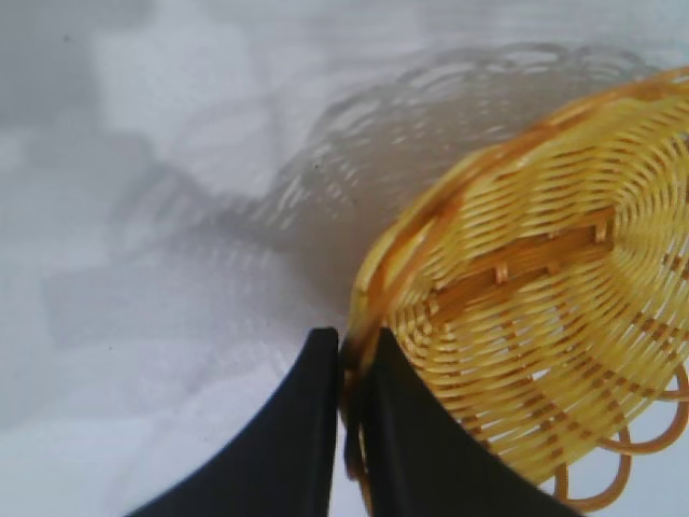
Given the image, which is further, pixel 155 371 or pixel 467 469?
pixel 155 371

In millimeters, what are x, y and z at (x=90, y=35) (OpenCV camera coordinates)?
(-62, -50, 134)

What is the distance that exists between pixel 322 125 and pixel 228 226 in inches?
1.57

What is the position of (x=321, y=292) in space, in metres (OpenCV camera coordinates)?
(-0.009, 0.015, 0.174)

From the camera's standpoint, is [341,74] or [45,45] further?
[341,74]

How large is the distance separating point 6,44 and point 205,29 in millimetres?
45

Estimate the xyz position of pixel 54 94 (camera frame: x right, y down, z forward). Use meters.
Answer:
(-0.071, -0.036, 0.134)

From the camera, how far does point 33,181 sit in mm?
138

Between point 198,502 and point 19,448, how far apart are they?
0.124 metres

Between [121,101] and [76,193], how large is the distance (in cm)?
2.6

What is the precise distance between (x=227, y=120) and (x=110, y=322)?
0.065 meters

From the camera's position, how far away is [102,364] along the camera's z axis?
0.159m

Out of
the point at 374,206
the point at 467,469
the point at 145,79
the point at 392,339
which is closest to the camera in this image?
the point at 467,469

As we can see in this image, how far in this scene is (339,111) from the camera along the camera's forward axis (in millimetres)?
157

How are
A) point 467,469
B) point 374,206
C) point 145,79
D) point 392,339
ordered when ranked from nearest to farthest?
point 467,469 < point 392,339 < point 145,79 < point 374,206

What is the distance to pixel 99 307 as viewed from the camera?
154 mm

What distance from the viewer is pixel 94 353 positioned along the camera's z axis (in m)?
0.158

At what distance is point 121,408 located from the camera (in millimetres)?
166

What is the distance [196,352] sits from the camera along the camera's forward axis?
170 mm

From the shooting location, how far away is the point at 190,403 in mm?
175

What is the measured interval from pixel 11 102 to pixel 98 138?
20 millimetres

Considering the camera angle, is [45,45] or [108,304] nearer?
[45,45]

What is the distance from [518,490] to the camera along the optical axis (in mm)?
66
